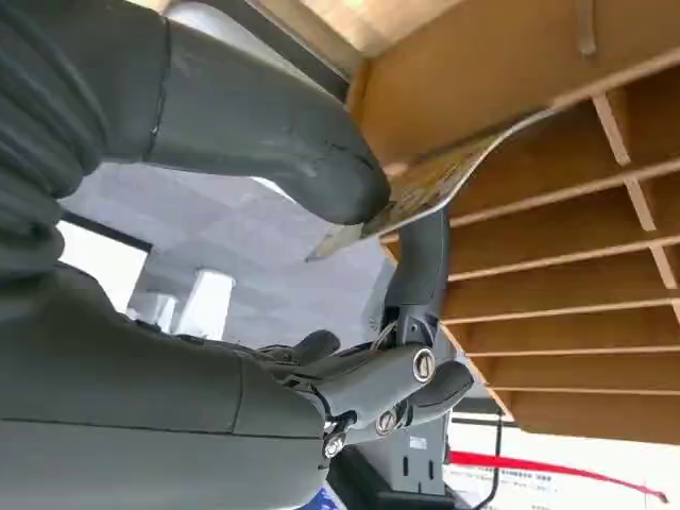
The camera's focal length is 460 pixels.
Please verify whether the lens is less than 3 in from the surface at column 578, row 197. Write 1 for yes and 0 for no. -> 0
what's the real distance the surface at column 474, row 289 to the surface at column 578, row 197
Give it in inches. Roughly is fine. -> 3 in
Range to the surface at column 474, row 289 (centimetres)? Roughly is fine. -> 23 cm
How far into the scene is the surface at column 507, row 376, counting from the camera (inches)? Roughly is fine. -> 10 in
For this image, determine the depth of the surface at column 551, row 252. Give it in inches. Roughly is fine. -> 7 in
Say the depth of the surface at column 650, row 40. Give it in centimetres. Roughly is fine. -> 12 cm
